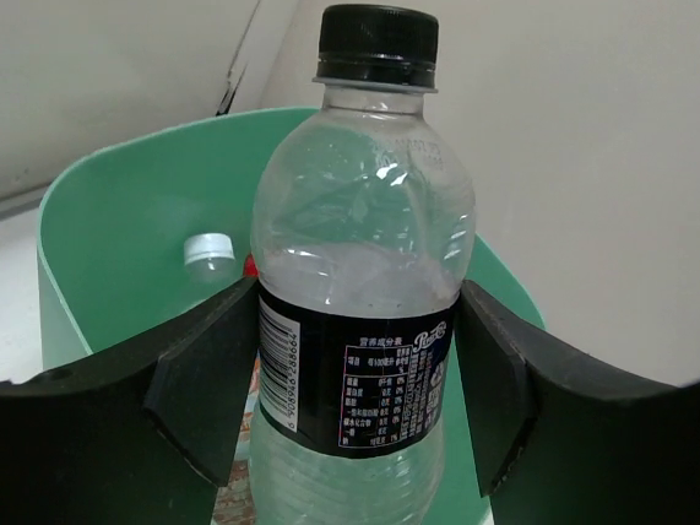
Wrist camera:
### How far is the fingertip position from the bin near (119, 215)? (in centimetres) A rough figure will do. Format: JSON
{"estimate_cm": 14}

